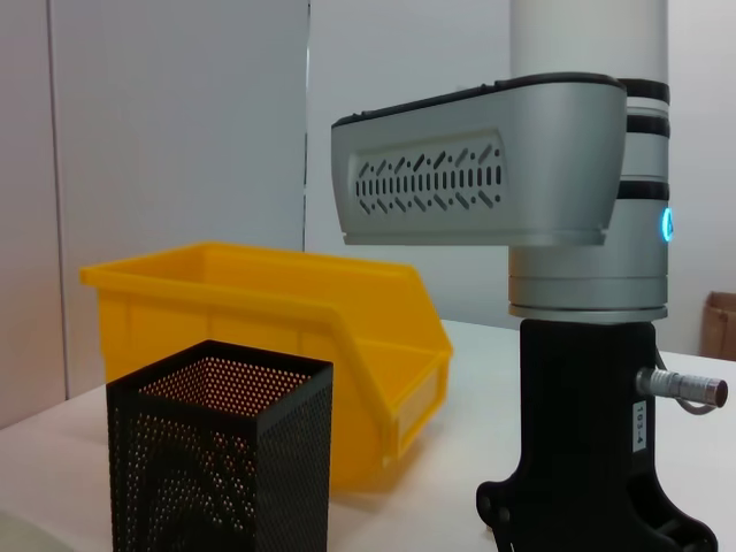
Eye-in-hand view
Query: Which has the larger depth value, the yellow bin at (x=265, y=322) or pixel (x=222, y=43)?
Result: pixel (x=222, y=43)
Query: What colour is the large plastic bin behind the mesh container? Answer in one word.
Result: Yellow
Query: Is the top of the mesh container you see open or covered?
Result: It's open
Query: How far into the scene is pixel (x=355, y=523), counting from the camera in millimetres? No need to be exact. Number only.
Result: 396
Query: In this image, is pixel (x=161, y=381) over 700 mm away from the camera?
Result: No
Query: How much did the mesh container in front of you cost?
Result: I can't tell its price from the photo.
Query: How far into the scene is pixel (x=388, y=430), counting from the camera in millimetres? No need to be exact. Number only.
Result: 397
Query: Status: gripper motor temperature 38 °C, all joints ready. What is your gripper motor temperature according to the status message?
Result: 38 °C
